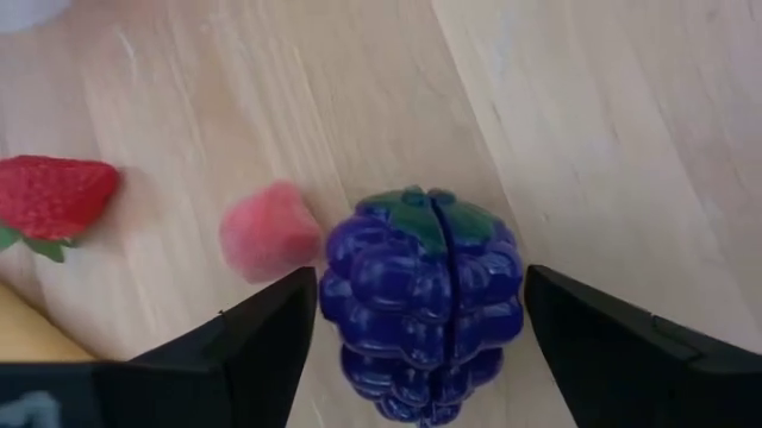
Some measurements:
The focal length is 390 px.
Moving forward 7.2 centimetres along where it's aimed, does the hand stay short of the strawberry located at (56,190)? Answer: No
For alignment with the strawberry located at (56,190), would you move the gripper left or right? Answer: Left, judging by the image.
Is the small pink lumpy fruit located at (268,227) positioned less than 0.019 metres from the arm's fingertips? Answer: No
